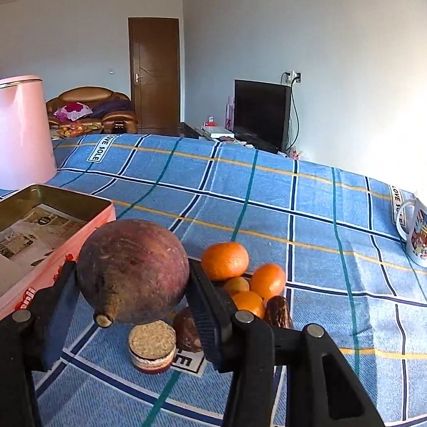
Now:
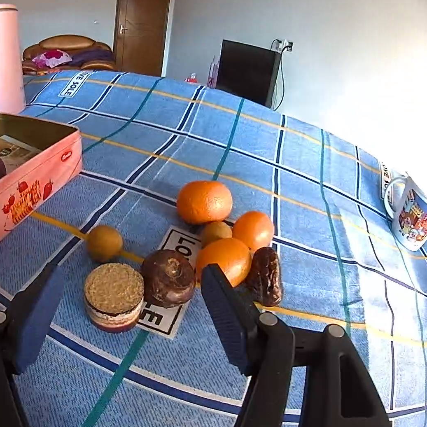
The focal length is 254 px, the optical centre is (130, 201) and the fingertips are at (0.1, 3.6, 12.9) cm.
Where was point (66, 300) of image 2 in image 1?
[112, 350]
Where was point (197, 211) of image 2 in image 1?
[218, 270]
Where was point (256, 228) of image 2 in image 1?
[270, 279]
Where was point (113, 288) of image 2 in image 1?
[151, 340]
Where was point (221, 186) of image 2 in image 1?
[238, 246]
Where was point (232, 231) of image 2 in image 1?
[249, 284]
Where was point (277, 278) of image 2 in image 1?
[286, 322]
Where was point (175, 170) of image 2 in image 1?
[199, 230]
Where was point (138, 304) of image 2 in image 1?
[172, 351]
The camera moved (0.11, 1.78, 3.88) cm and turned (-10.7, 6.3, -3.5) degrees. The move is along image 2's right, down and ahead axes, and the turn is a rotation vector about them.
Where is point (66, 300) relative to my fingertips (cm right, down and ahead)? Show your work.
Same point in image 1: (112, 350)
Lens distortion: too large to triangulate
Estimated depth ≈ 15.1 cm
Right of the camera ≈ -4.2 cm
Down from the camera ≈ 6.4 cm
Offset = (right, down, depth) - fingertips = (-4.2, 6.4, 15.1) - (0.1, 3.6, 12.9) = (-4.3, 2.8, 2.2) cm
If I closed now, would that point be between the fingertips? no
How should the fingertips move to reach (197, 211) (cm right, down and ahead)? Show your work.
Same point in image 1: (218, 270)
Lens distortion: too large to triangulate
Estimated depth ≈ 19.5 cm
Right of the camera = (x - centre x) · depth / focal length = (197 - 130) · 19.5 / 254 = 5.1 cm
Down from the camera = (y - centre y) · depth / focal length = (211 - 201) · 19.5 / 254 = 0.8 cm
Offset = (right, down, depth) - fingertips = (5.1, 0.8, 19.5) - (0.1, 3.6, 12.9) = (5.0, -2.8, 6.6) cm
If I closed now, would that point be between the fingertips? no
